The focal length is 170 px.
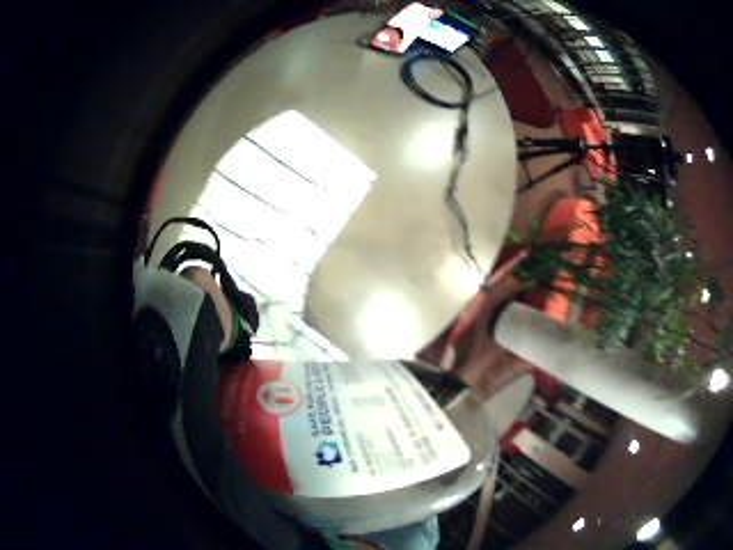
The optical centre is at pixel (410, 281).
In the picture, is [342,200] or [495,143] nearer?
[342,200]

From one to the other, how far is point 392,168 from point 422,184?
0.195 feet

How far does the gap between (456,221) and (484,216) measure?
0.080 metres

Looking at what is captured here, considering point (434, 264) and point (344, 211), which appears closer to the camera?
point (344, 211)

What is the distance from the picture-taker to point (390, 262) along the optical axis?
0.292 m

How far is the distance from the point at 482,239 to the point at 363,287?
0.275m

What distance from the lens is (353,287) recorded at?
0.277 metres

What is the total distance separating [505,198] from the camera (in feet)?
1.204

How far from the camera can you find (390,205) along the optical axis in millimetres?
266

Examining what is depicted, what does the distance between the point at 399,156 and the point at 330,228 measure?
0.162 metres

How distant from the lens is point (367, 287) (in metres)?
0.286

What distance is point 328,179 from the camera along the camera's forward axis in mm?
212

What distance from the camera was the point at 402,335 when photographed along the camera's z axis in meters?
0.339

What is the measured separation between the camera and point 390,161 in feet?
0.802

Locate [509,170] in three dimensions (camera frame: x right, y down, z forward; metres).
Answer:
(0.257, -0.285, 0.357)

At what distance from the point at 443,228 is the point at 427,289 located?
4.86 inches

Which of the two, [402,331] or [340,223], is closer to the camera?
[340,223]

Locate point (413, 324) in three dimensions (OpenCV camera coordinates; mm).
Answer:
(7, 87, 343)

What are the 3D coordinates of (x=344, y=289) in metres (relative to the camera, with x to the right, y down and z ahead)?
(-0.106, 0.014, 0.272)

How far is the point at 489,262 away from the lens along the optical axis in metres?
0.389

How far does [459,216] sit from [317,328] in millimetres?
336
